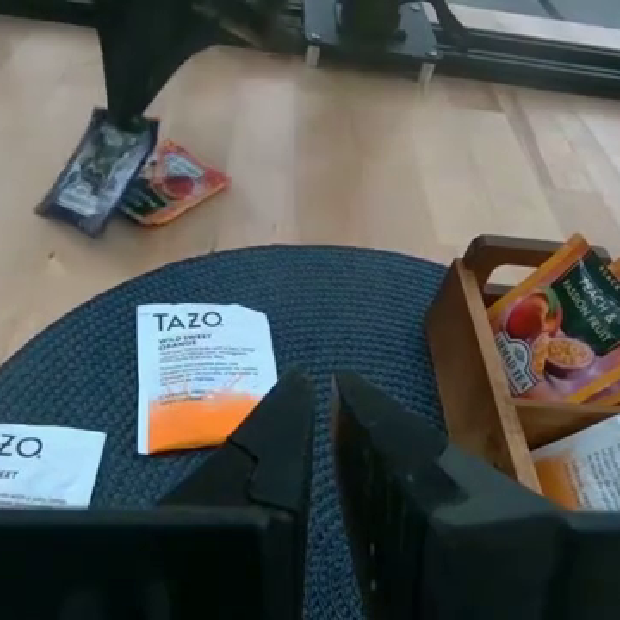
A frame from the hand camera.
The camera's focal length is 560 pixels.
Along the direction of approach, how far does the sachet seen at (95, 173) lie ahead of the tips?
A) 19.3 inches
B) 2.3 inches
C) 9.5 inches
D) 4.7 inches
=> C) 9.5 inches
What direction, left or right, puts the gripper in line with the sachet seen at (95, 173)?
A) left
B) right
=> A) left
